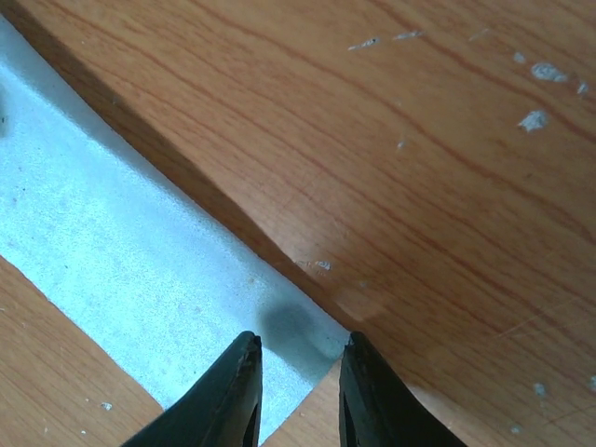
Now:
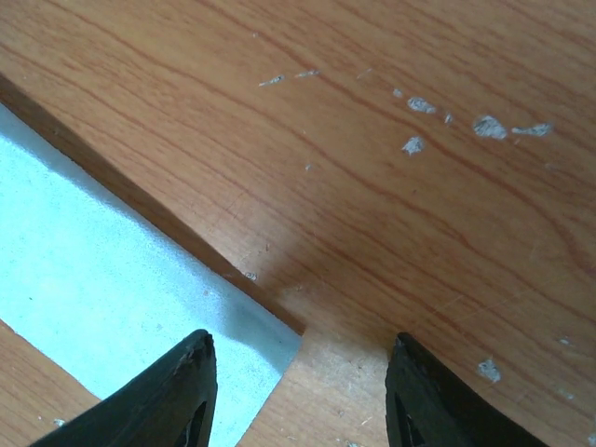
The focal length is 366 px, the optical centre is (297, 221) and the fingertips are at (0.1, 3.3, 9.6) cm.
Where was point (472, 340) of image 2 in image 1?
[586, 349]
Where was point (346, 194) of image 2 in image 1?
[445, 176]
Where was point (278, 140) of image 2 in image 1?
[368, 112]
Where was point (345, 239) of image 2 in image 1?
[438, 228]
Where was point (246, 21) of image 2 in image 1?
out of view
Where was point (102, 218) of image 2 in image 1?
[143, 193]
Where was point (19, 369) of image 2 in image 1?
[67, 349]
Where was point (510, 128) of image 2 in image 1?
out of view
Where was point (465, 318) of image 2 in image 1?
[579, 324]
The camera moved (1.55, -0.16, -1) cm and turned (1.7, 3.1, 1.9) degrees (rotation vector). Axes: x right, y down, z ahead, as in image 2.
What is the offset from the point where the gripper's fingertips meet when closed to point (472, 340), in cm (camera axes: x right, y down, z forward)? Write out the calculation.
In image 1: (586, 349)
Lens distortion: small
Corrected for the turn = (586, 349) rotated by (-1.7, -3.1, -1.9) degrees = (562, 347)
Shift in x = 562 - 472 = 90 px
Pixels from centre = 562 - 297 = 265 px
Depth = (focal length * move right - pixels from centre * move ahead) / shift = (366 * 1.55 - 265 * (-1)) / 90 = (567.3 - (-265)) / 90 = 832.3 / 90 = 9.2 cm
Right of the camera = (x - centre x) * depth / focal length = (472 - 297) * 9.2 / 366 = 4.4 cm
Down from the camera = (y - centre y) * depth / focal length = (340 - 221) * 9.2 / 366 = 3.0 cm
Offset = (right, down, depth) - fingertips = (4.4, 3.0, 9.2) - (0.1, 3.3, 9.6) = (4.3, -0.3, -0.4) cm
Would closing now pinch that exact spot? maybe
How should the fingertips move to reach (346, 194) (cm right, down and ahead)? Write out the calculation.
In image 1: (445, 176)
Lens distortion: small
Corrected for the turn = (445, 176) rotated by (-1.7, -3.1, -1.9) degrees = (421, 183)
Shift in x = 421 - 346 = 75 px
Pixels from centre = 421 - 297 = 124 px
Depth = (focal length * move right - pixels from centre * move ahead) / shift = (366 * 1.55 - 124 * (-1)) / 75 = (567.3 - (-124)) / 75 = 691.3 / 75 = 9.2 cm
Right of the camera = (x - centre x) * depth / focal length = (346 - 297) * 9.2 / 366 = 1.2 cm
Down from the camera = (y - centre y) * depth / focal length = (194 - 221) * 9.2 / 366 = -0.7 cm
Offset = (right, down, depth) - fingertips = (1.2, -0.7, 9.2) - (0.1, 3.3, 9.6) = (1.1, -4.0, -0.4) cm
Would closing now pinch that exact spot? no
